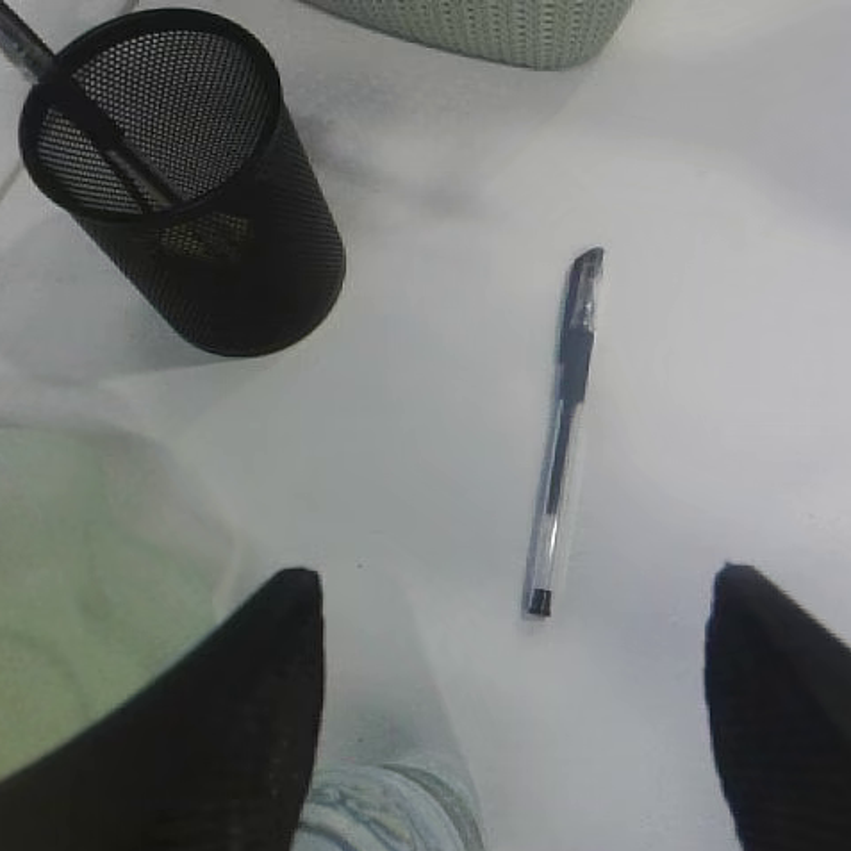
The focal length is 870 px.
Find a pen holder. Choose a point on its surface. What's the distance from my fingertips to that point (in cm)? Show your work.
Where the fingertips would meet: at (515, 630), depth ~ 12.0 cm
Pen holder: at (186, 179), depth ~ 35.0 cm
Forward = object depth - fingertip depth = 35.0 - 12.0 = 23.0 cm
Right of the fingertips ~ -12.6 cm
Down from the fingertips ~ -11.9 cm
Distance = sqrt(forward**2 + right**2 + down**2) = sqrt(23.0**2 + (-12.6)**2 + (-11.9)**2) = 28.8 cm
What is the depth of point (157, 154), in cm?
33.5
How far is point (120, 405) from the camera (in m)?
0.356
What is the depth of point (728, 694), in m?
0.108
